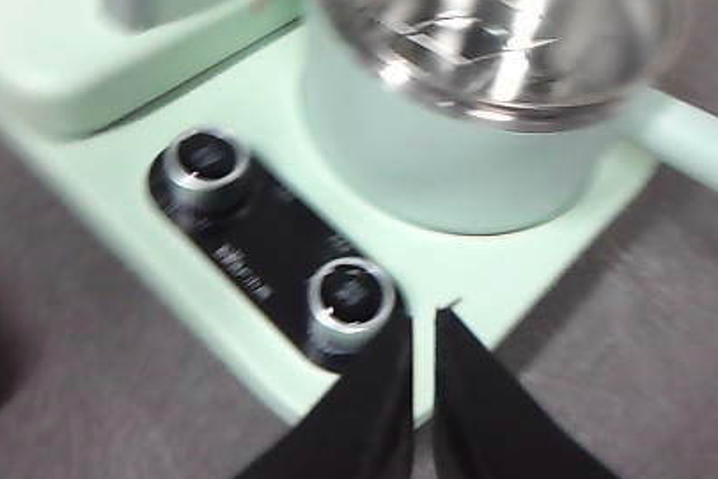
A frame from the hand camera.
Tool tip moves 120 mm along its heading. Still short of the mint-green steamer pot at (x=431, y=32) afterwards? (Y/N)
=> Y
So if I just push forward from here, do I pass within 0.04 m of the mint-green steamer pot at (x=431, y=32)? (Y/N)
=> Y
